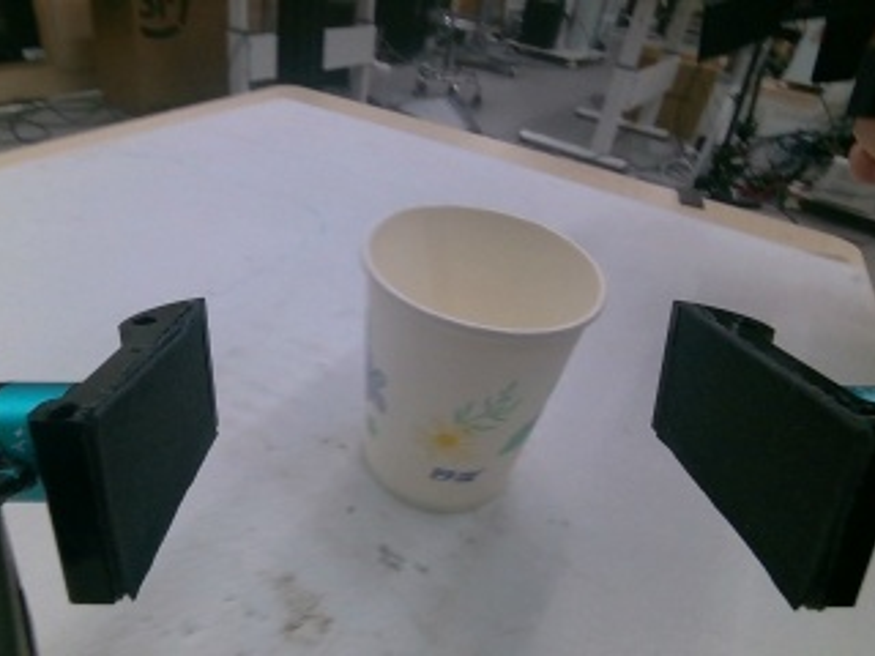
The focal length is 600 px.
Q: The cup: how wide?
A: 2.2 in
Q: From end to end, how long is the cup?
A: 3.8 in
